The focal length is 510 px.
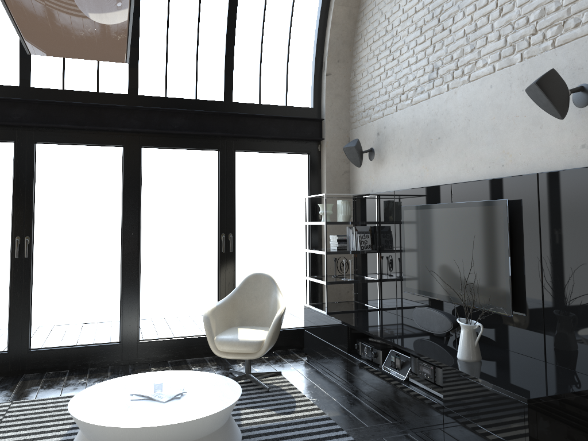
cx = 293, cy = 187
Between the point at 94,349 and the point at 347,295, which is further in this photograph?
the point at 347,295

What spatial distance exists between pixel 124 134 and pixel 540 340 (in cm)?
422

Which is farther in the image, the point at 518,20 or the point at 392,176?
the point at 392,176

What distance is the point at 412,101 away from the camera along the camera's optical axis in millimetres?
4772

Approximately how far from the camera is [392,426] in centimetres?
353

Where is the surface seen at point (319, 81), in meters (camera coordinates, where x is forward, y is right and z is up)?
(6.03, 0.30, 1.25)

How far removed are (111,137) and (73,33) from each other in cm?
499

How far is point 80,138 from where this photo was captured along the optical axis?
5.15 meters

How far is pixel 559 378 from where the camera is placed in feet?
9.20

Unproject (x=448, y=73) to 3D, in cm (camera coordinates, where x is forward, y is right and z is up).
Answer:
(425, 129, 95)

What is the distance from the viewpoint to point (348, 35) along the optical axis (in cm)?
592

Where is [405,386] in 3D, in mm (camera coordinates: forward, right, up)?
(3501, 769, -1373)

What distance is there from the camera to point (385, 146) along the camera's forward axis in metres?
5.22

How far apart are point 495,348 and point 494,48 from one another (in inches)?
84.2

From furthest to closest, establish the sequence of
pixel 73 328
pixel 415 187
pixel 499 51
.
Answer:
pixel 73 328 > pixel 415 187 > pixel 499 51

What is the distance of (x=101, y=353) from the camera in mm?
5074

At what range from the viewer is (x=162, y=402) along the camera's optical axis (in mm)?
3168

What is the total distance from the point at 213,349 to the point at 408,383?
1.68 metres

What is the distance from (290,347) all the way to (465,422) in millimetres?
3053

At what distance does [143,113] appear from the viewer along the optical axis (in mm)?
5330

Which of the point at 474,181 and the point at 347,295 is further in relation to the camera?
the point at 347,295

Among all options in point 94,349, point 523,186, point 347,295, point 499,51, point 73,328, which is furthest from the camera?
point 73,328

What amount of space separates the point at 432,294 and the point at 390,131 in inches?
68.8
